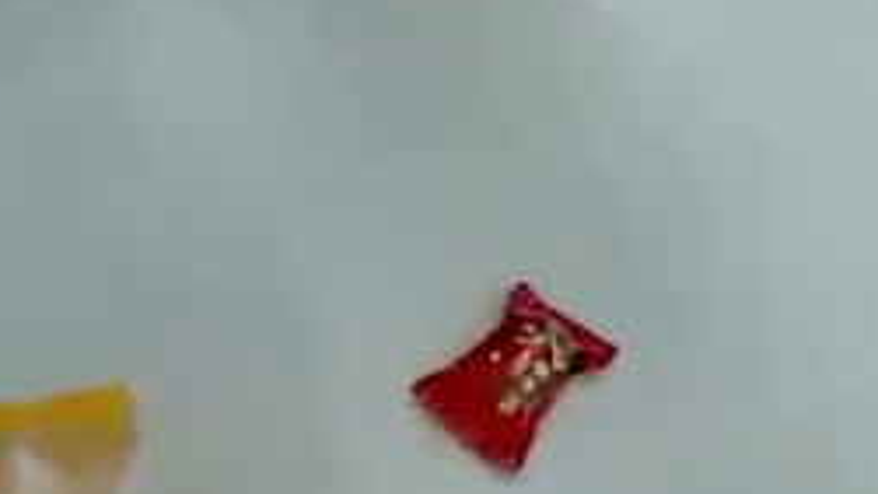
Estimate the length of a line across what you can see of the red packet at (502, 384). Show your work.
True size: about 4.0 cm
Edges: (456, 437), (566, 314)
Size in pixels = sqrt((566 - 456)^2 + (437 - 314)^2) = 165 px
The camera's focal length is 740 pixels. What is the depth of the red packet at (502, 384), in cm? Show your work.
Depth = focal length * true size / size in pixels = 740 * 4.0 / 165 = 17.9 cm
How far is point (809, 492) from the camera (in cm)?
16.4
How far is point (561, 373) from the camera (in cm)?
17.1
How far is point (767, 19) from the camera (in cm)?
28.1
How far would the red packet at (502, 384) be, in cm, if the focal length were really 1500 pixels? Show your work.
Depth = focal length * true size / size in pixels = 1500 * 4.0 / 165 = 36.4 cm
